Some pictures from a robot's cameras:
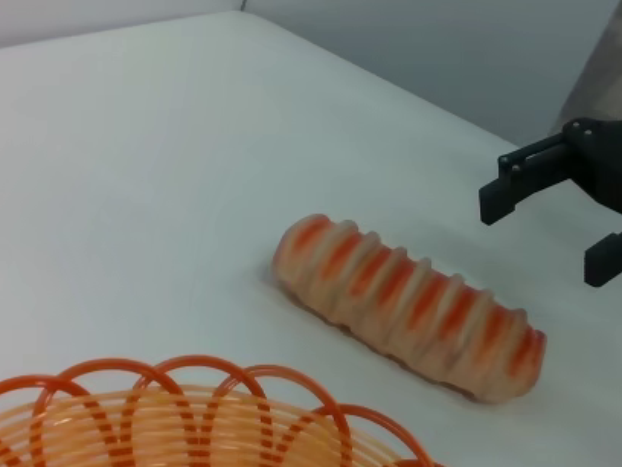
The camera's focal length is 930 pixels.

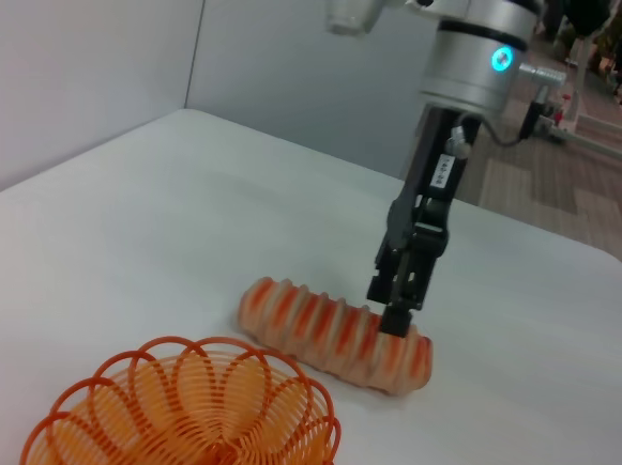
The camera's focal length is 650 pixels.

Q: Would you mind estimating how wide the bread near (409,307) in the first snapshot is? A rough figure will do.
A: about 5 centimetres
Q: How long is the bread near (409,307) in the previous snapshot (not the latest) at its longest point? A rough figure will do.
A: about 14 centimetres
